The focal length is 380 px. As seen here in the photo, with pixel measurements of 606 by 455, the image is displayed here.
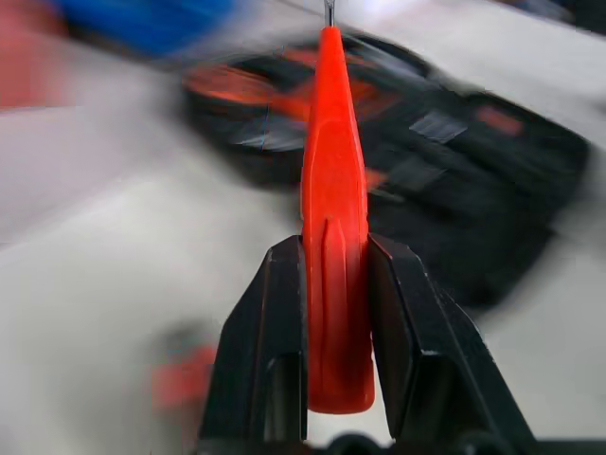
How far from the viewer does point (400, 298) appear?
6.9 cm

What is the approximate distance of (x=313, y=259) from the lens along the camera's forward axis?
0.089m

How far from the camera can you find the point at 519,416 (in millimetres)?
55

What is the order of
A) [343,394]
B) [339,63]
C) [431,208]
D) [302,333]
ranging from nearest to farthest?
[302,333]
[343,394]
[339,63]
[431,208]

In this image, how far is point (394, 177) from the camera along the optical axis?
0.805 feet

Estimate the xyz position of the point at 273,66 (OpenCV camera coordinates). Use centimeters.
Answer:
(-2.6, -13.6, 31.3)

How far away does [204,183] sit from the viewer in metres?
0.248

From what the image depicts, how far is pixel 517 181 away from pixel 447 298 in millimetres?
240

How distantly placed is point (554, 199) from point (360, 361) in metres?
0.246

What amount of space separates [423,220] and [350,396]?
0.534ft

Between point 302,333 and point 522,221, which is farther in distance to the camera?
point 522,221

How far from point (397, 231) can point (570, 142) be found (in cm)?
20.4

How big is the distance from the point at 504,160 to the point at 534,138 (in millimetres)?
52

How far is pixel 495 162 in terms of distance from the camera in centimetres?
27.8

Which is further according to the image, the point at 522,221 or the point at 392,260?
the point at 522,221

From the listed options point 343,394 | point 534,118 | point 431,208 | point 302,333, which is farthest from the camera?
point 534,118

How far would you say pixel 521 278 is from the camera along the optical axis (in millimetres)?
210

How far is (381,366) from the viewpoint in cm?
7.8

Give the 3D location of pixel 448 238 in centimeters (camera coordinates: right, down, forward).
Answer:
(8.5, 0.6, 22.2)

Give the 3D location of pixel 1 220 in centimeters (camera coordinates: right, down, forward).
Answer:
(-17.6, -0.5, 21.5)

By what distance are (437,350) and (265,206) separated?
0.189m

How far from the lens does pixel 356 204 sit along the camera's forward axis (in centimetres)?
9.5

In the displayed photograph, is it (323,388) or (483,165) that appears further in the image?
(483,165)
